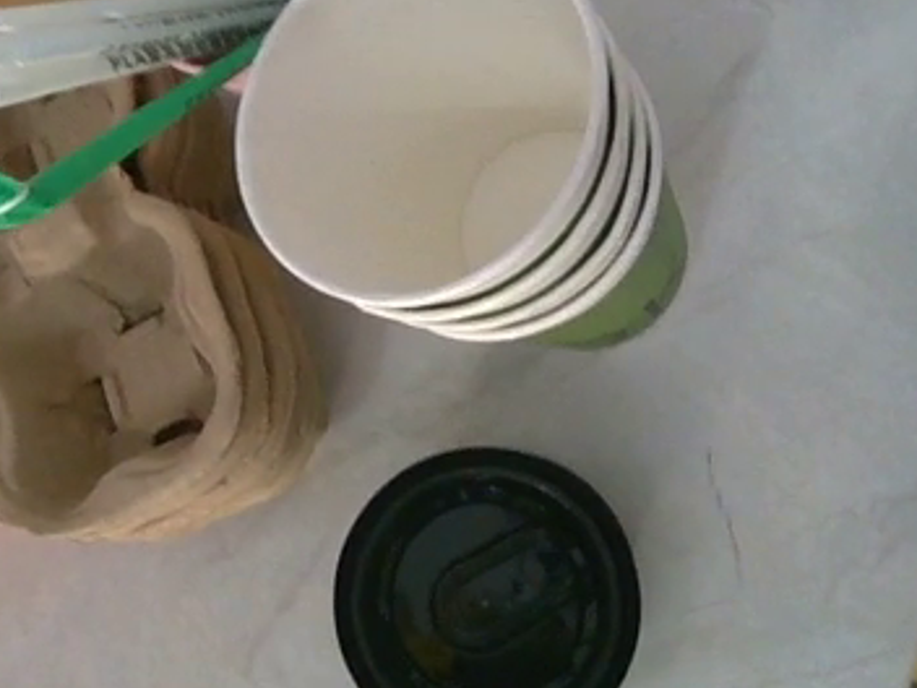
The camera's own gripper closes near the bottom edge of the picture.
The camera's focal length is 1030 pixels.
Along where the gripper points, the separation between its tips and the black lid is 7.1 inches.
For the fingers to line up with the black lid, the hand should shift 0.9 inches to the right.
